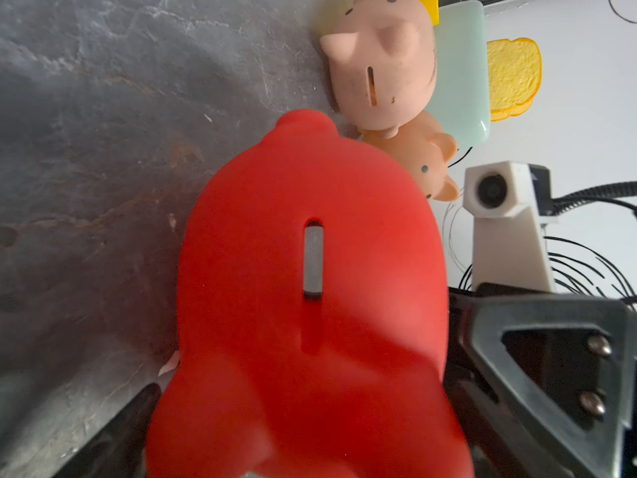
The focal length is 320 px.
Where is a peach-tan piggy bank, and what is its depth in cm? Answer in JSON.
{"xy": [378, 49], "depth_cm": 26.8}
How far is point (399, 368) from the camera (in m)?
0.08
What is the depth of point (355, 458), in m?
0.07
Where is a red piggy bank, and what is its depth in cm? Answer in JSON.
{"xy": [304, 395], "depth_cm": 7.6}
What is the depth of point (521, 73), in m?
0.53
